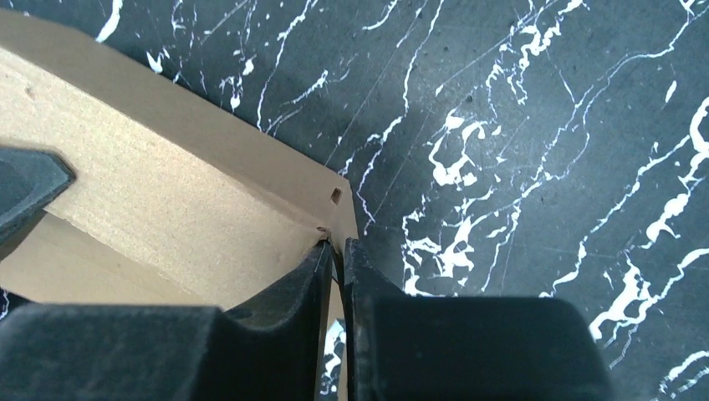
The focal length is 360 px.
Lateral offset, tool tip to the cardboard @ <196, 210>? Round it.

Just about 5 cm left.

